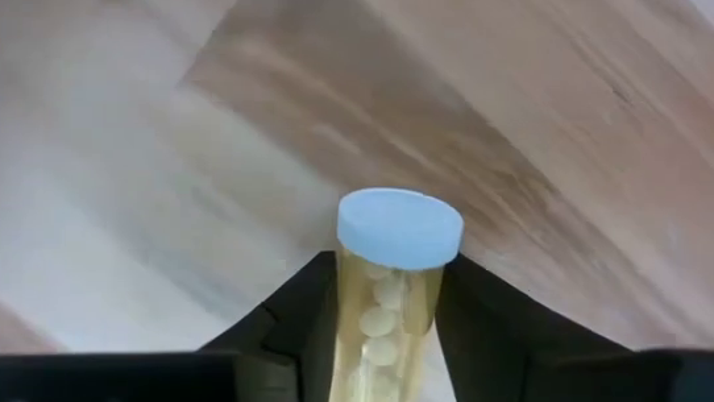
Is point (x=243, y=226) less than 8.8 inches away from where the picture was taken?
yes
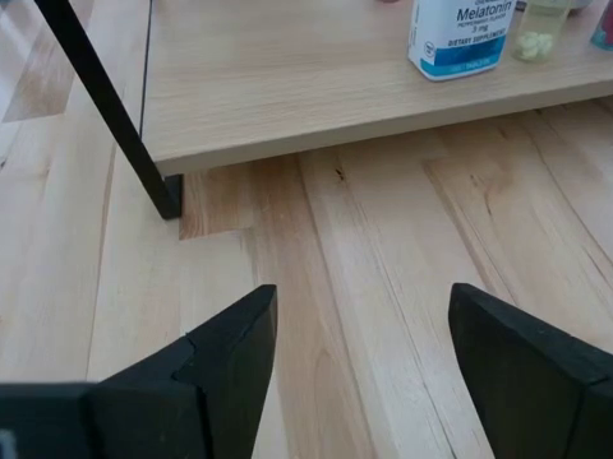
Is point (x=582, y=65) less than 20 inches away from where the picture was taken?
yes
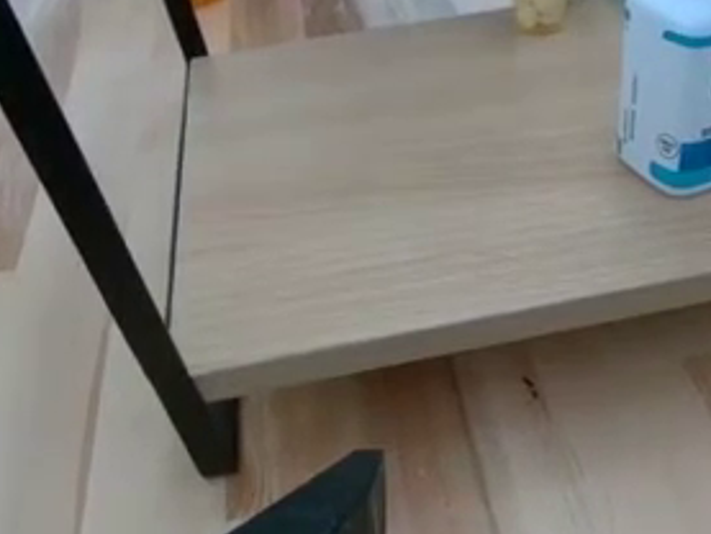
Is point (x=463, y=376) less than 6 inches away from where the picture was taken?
no
